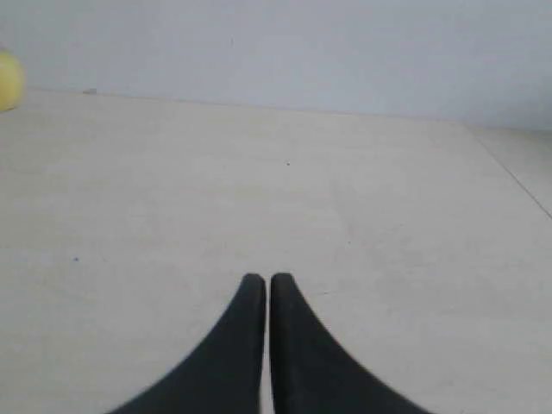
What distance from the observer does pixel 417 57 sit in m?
0.645

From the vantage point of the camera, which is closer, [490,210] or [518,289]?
[518,289]

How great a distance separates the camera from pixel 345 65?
0.648 meters

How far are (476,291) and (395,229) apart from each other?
0.321ft

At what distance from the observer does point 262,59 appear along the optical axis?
0.637m

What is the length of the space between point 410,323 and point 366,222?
132 millimetres

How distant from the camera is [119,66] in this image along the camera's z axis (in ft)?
2.090

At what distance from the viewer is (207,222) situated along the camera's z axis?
429mm

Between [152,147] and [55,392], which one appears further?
[152,147]

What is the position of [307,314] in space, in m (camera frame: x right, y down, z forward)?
(0.007, 0.027, 0.092)

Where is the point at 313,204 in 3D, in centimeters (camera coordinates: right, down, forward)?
(4.3, 1.7, 47.4)

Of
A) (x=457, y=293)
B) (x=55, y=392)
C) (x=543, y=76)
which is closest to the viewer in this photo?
(x=55, y=392)

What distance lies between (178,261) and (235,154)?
204 mm

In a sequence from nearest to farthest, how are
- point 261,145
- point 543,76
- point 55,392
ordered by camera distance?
point 55,392 < point 261,145 < point 543,76

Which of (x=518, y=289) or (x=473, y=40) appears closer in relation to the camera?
(x=518, y=289)

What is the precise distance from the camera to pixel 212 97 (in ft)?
2.202

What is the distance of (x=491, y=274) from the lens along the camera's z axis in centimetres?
41.0

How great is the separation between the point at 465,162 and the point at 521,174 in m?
0.073

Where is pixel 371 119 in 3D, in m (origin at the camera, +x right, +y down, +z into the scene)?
(0.156, -0.114, 0.690)

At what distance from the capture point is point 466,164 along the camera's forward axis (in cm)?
59.4

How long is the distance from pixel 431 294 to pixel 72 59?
1.891 ft

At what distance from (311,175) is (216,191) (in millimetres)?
124

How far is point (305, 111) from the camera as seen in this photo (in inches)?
27.09
